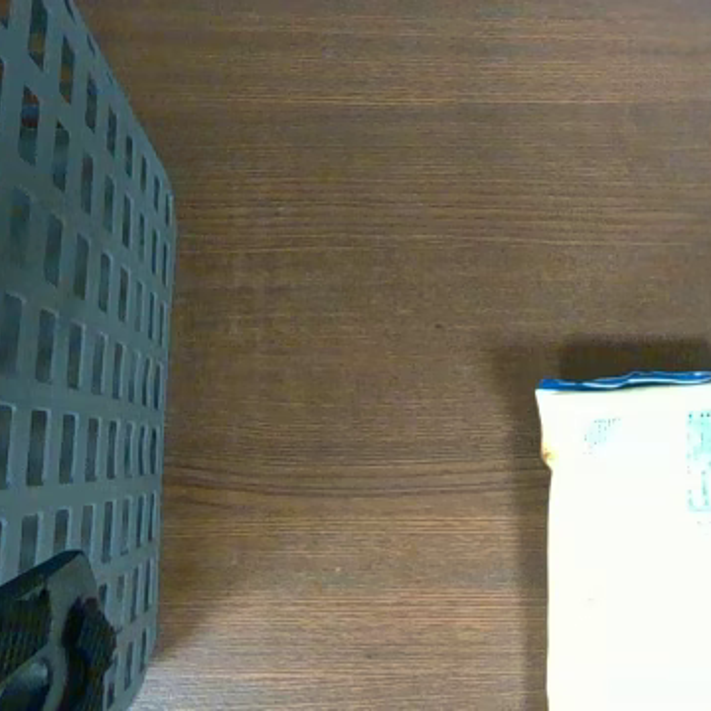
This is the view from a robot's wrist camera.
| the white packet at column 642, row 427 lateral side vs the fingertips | right |
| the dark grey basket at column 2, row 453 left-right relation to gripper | left |
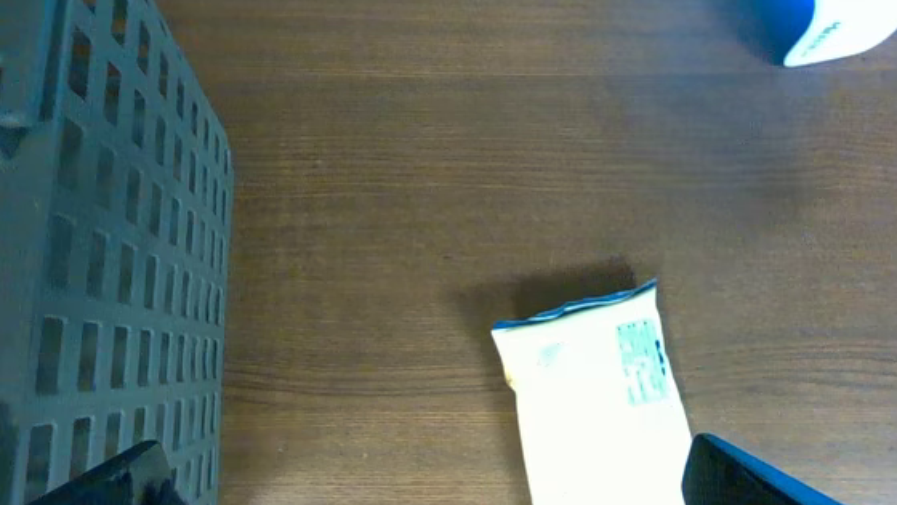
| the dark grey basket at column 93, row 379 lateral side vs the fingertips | left |
